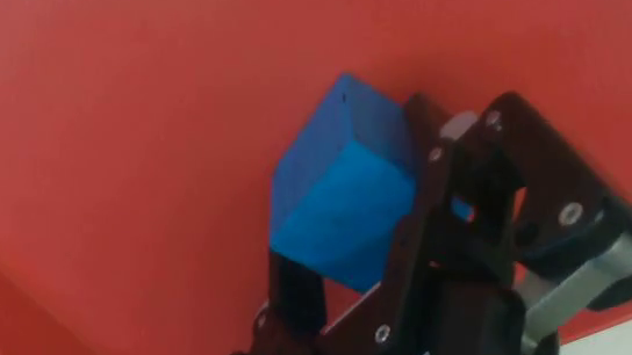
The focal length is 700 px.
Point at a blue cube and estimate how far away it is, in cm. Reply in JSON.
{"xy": [335, 190], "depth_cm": 21.2}
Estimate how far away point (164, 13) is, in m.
0.239
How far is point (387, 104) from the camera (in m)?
0.238
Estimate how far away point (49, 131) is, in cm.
27.1
